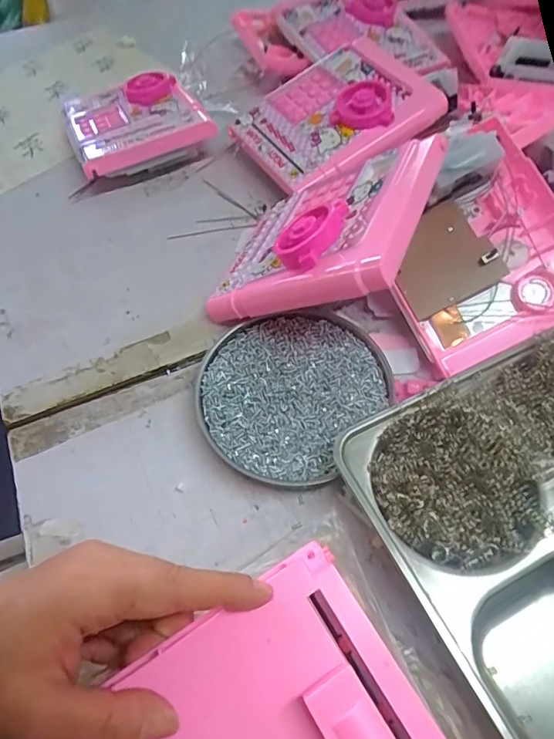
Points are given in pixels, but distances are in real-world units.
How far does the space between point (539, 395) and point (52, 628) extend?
0.30 m

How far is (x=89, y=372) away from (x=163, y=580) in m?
0.21

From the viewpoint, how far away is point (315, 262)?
12.22 inches

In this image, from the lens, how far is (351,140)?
0.44m

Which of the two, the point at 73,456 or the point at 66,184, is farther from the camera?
the point at 66,184

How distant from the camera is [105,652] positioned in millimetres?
254

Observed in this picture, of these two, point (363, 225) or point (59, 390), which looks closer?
point (363, 225)

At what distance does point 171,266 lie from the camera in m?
0.44

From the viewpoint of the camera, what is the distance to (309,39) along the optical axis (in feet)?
1.74

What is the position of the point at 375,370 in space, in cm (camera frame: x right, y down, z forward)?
(7.1, 0.1, 35.8)

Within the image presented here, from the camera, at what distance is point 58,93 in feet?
1.93

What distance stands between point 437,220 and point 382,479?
20.2 centimetres

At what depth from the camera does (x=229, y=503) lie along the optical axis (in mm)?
333

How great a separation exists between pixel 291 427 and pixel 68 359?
0.600 ft

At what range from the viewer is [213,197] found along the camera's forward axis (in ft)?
1.55

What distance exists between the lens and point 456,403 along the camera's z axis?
316 mm

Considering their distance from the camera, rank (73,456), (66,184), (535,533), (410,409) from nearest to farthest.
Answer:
1. (535,533)
2. (410,409)
3. (73,456)
4. (66,184)

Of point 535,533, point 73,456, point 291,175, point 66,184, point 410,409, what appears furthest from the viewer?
point 66,184

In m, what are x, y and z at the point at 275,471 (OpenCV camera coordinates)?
(-0.001, 0.068, 0.331)

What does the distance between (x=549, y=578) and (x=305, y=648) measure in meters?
0.15

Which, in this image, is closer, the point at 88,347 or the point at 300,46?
the point at 88,347

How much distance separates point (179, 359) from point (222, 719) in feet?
0.79

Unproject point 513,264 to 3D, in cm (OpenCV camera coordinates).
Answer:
(17.8, -7.9, 37.6)
